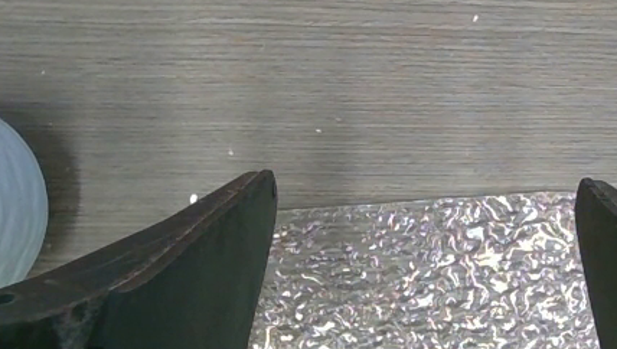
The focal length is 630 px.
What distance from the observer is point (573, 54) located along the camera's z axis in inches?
12.55

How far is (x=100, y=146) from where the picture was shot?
33.2 cm

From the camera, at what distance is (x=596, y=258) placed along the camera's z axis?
124 millimetres

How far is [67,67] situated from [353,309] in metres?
0.19

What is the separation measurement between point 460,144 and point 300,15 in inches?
4.25

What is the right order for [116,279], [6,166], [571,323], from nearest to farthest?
[116,279], [6,166], [571,323]

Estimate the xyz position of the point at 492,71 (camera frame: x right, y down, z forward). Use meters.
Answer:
(0.098, -0.055, 0.321)

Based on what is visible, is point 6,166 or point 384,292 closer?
point 6,166

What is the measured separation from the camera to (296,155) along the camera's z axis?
32.7 cm

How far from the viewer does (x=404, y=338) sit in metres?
0.32

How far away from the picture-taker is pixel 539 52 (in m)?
0.32

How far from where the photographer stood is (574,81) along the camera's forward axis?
1.045 feet

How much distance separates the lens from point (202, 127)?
32.9cm

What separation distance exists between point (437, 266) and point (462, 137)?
0.07 m

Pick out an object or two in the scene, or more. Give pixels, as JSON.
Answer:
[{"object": "crinkly clear sheet", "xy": [424, 322]}]

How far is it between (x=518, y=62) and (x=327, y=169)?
0.384 ft

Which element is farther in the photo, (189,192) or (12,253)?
(189,192)

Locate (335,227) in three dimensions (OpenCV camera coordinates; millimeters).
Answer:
(15, 26, 325)
